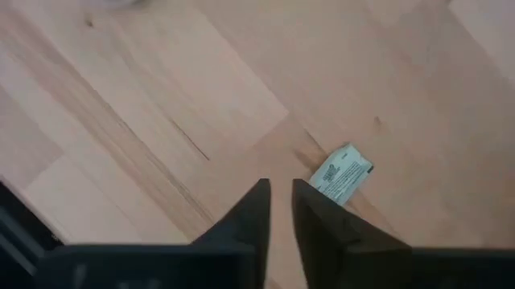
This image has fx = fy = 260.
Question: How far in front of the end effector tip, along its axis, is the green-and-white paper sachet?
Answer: 78mm.

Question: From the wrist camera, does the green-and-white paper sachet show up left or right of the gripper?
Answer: Right.

